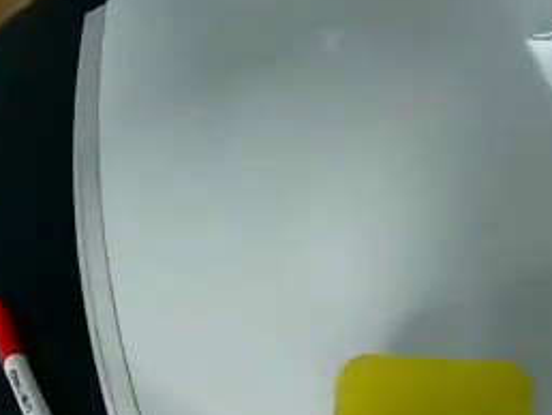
Query: Would you say the board at <435, 159> lies more than 40 cm from where the camera is?
Result: Nope
Query: I'm trying to tell which is farther from the camera, point <386, 358> or point <195, 358>.
Result: Point <195, 358>
Query: What distance is there between point <437, 409> and point <386, 358>?
Result: About 1.7 cm
Query: Which lies at a shorter distance from the camera: point <518, 236> or point <452, 123>?
Result: Point <518, 236>
